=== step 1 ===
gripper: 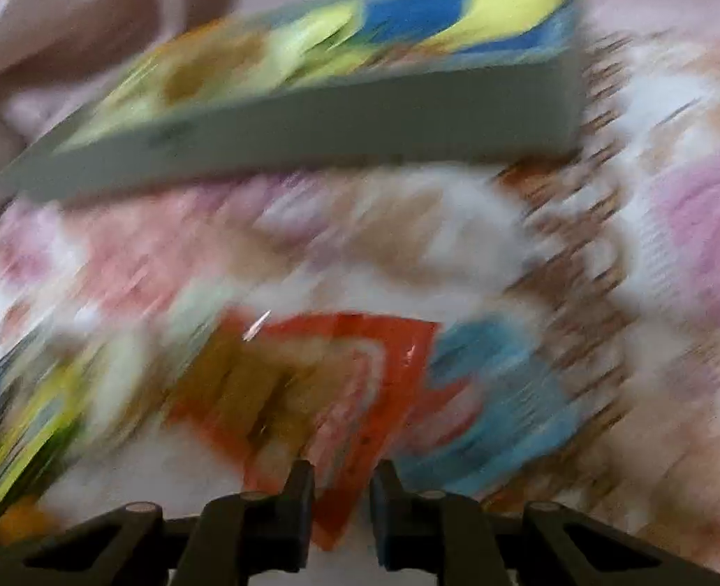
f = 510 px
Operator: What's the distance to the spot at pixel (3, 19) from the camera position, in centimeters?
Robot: 32.9 centimeters, roughly.
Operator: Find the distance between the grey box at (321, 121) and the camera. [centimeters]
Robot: Somewhere near 18.0 centimeters.
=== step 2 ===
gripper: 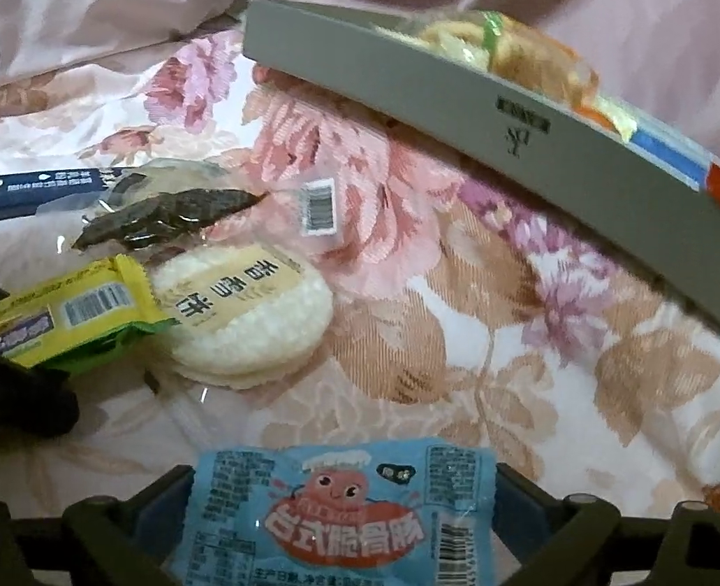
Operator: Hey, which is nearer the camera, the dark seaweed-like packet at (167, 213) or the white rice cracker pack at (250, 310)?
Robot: The white rice cracker pack is the nearer one.
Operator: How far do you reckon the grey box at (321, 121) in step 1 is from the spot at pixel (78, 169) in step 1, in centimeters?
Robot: ~14.9 centimeters
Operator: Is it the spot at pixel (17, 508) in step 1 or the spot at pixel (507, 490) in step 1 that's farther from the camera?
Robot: The spot at pixel (17, 508) in step 1, it's more distant.
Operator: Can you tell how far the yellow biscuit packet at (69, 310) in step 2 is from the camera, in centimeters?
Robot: Close to 14.9 centimeters.
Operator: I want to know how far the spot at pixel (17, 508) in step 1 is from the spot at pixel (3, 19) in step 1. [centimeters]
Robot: It's about 40.4 centimeters.
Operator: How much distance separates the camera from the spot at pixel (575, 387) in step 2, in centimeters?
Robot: The depth is 19.0 centimeters.
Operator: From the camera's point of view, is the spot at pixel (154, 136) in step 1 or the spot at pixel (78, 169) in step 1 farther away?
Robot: I think the spot at pixel (78, 169) in step 1.
